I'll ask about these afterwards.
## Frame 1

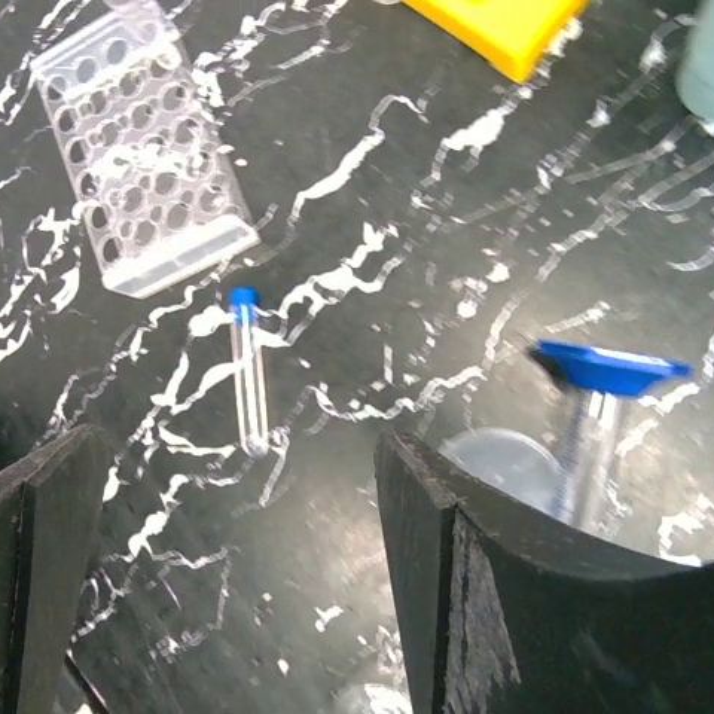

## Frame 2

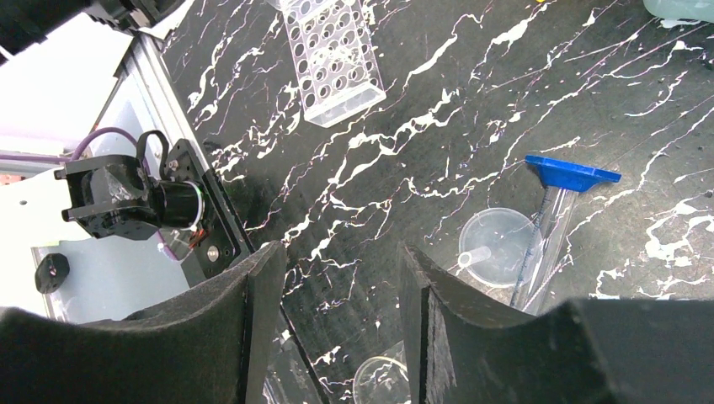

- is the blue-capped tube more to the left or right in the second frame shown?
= right
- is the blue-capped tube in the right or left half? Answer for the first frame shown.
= left
